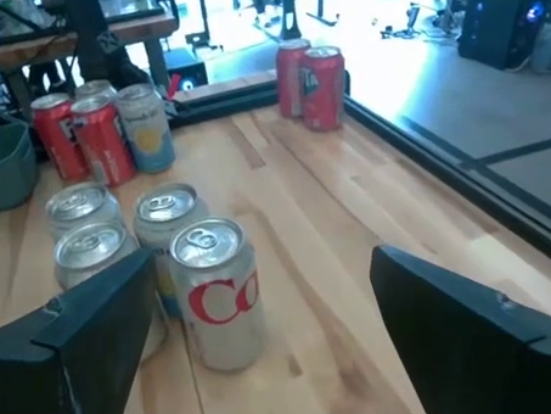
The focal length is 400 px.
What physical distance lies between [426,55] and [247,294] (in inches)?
124.91

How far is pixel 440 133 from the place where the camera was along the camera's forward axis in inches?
84.55

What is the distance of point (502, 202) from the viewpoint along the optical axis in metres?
0.440

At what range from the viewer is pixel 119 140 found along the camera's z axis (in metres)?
0.499

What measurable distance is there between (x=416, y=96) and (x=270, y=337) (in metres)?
2.447

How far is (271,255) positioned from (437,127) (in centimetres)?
204.0

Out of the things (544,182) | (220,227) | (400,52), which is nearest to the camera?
(220,227)

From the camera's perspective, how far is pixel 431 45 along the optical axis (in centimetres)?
313.1

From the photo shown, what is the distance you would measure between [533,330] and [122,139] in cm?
51.4

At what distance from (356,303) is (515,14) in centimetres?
275.7

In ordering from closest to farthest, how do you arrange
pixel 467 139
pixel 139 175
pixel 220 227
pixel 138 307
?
pixel 138 307 < pixel 220 227 < pixel 139 175 < pixel 467 139

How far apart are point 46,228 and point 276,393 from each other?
345 millimetres

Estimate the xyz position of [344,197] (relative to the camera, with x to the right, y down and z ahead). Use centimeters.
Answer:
(8.1, -1.1, 47.9)

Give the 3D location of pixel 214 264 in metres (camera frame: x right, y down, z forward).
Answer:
(-0.038, 0.036, 0.243)

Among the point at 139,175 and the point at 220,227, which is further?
the point at 139,175

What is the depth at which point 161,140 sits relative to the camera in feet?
1.700

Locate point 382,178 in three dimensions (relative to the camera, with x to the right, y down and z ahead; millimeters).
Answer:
(131, -36, 505)

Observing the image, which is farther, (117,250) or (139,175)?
(139,175)

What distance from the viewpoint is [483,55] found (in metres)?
2.721

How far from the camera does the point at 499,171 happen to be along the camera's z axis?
187.7cm

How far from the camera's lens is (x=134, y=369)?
0.284 ft

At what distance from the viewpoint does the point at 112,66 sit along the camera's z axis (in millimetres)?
595

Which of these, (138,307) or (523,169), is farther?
(523,169)
